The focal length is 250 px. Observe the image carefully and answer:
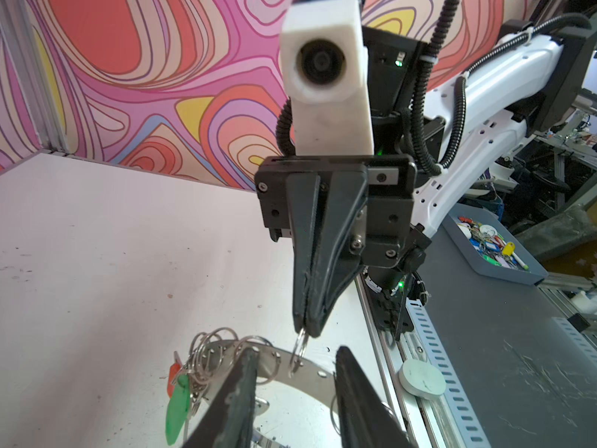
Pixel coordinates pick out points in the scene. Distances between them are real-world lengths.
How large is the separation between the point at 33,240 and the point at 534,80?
0.728 meters

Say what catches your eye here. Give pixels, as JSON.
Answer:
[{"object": "green tag", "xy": [177, 407]}, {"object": "red-orange tag", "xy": [172, 374]}]

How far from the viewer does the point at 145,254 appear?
1.399 ft

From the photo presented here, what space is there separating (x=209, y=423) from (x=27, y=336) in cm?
39.4

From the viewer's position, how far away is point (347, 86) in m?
0.114

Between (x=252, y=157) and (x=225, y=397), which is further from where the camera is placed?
(x=252, y=157)

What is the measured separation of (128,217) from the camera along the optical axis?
1.571 ft

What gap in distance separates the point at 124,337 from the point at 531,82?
1.901 ft

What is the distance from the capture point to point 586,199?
194.3cm

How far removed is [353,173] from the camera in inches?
5.61

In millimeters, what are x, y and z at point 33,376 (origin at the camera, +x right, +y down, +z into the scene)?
(-290, 156, 274)

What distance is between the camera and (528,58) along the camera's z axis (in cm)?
28.1

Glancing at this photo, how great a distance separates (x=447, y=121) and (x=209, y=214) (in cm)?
45.4

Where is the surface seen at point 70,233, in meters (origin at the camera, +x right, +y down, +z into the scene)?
(-0.387, 0.015, 0.422)

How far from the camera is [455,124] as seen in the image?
26.7cm

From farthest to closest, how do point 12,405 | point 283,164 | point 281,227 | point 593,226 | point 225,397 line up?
point 593,226
point 12,405
point 281,227
point 283,164
point 225,397

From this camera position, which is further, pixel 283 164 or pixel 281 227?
pixel 281 227

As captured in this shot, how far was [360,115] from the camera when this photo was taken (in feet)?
0.451
